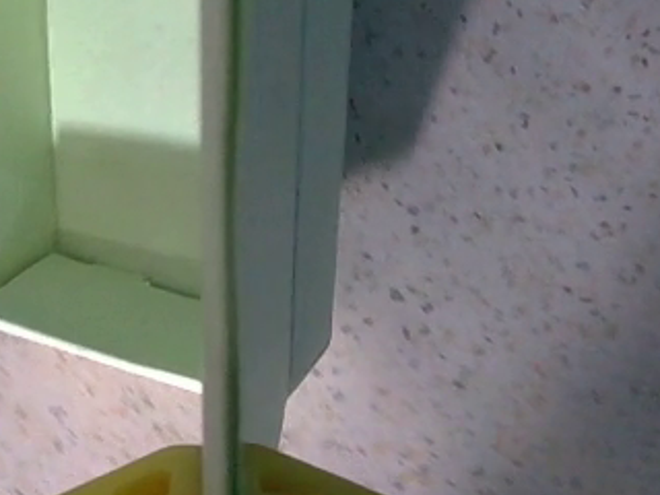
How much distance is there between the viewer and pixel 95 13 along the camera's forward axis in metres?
0.227

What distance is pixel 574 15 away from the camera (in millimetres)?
250

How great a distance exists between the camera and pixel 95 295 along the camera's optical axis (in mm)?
237

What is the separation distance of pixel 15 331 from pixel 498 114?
157mm

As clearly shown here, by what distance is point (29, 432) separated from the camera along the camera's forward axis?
0.888 ft

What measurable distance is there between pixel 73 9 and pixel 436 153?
0.119m

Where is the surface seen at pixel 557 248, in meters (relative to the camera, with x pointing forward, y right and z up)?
(0.252, 0.066, 0.000)

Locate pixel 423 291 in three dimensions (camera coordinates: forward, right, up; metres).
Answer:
(0.256, 0.028, -0.013)

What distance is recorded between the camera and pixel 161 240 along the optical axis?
245 mm

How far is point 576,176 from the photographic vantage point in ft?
0.825

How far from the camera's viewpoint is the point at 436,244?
0.256m

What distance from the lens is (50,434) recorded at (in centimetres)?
27.0

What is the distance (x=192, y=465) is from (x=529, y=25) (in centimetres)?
20.4

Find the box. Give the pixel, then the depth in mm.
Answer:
(128, 97), 234 mm
